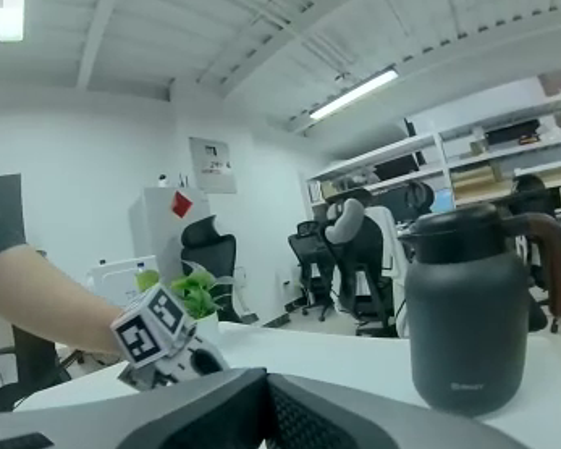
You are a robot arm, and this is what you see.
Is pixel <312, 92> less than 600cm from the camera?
Yes.
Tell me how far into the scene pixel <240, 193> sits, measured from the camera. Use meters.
Somewhere near 2.625m.
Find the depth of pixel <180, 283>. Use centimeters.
That's 51.0cm.
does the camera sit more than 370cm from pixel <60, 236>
No.
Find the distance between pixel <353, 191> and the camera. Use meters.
Maybe 1.464m.
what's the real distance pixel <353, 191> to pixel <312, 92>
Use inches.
Close to 94.6in.
